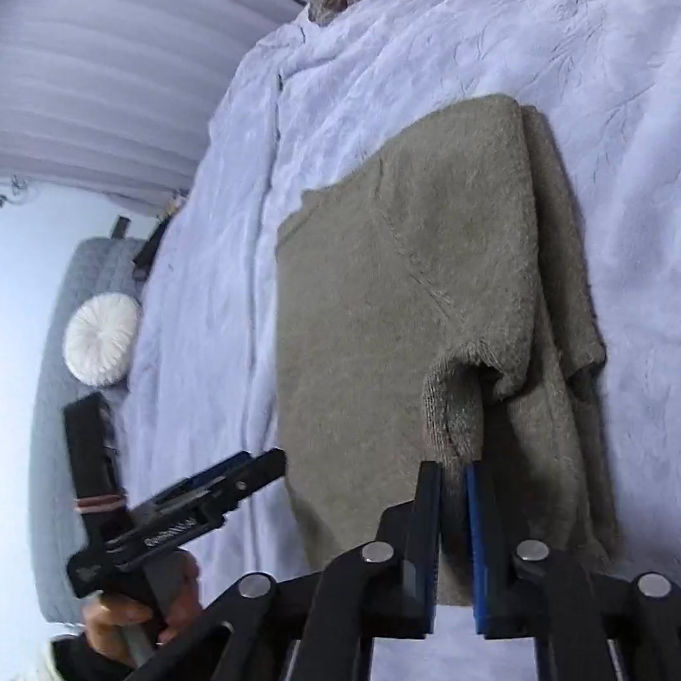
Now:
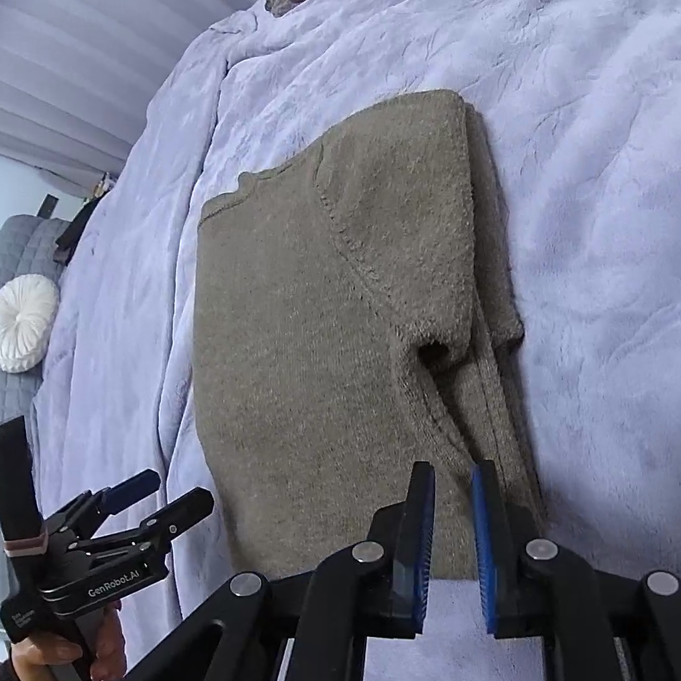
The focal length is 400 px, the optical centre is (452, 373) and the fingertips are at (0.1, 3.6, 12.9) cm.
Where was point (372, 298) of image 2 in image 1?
[448, 322]
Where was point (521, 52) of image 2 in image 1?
[576, 44]
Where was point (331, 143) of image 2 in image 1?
[389, 159]
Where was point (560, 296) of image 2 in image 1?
[643, 316]
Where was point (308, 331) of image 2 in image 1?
[384, 354]
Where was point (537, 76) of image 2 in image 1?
[597, 69]
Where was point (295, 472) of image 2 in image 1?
[355, 487]
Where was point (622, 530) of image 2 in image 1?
out of view
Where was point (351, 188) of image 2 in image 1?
[414, 207]
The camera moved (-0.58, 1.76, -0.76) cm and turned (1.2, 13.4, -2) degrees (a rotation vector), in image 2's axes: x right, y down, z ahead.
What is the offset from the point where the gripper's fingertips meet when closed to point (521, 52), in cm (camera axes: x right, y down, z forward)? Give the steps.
In image 1: (576, 44)
Lens distortion: too large to triangulate
Depth by eye ≈ 19.5 cm
Right of the camera ≈ 4.5 cm
Down from the camera ≈ -20.9 cm
From the fingertips = (right, down, depth) − fingertips = (4.5, -20.9, 19.5) − (0.1, 3.6, 12.9) = (4.4, -24.5, 6.6) cm
Between the fingers? no
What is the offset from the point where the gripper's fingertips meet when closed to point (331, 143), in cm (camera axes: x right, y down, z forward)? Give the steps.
In image 1: (389, 159)
Lens distortion: too large to triangulate
Depth by eye ≈ 21.7 cm
Right of the camera ≈ -7.7 cm
Down from the camera ≈ -14.7 cm
From the fingertips = (right, down, depth) − fingertips = (-7.7, -14.7, 21.7) − (0.1, 3.6, 12.9) = (-7.8, -18.3, 8.8) cm
Between the fingers? no
